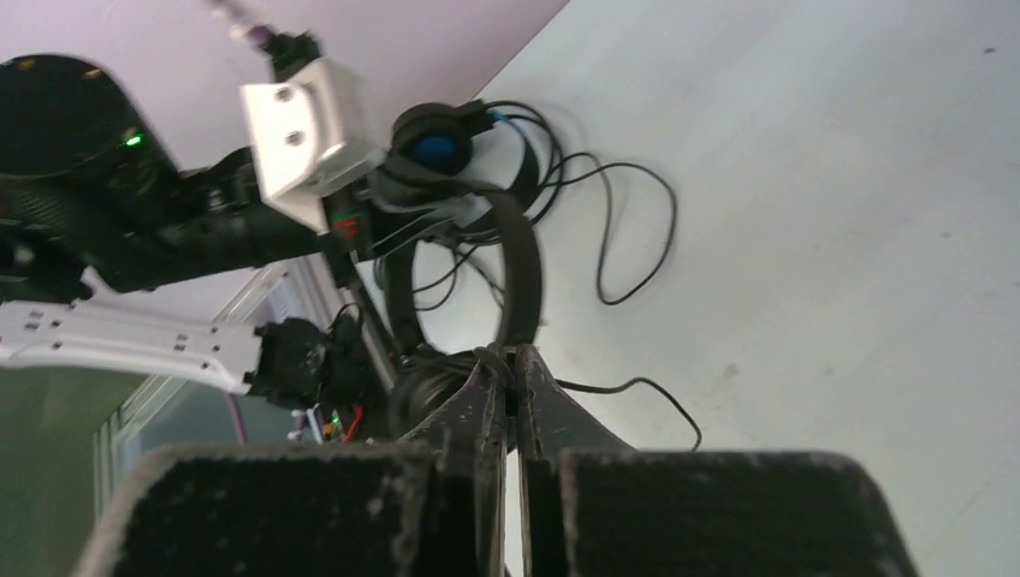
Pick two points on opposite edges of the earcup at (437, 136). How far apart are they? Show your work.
Actual size ≈ 9.9 cm
Opposite edges: (398, 118), (472, 153)
Size in the image = √((472 − 398)² + (153 − 118)²) = 82 px
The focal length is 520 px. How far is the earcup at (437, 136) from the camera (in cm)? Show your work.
Depth = focal length × actual size / size in the image = 520 × 9.9 / 82 = 62.8 cm
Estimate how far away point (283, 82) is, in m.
0.20
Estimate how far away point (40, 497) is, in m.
1.39
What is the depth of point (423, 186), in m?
0.31
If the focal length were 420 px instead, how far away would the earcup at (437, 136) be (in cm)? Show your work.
Depth = focal length × actual size / size in the image = 420 × 9.9 / 82 = 50.7 cm
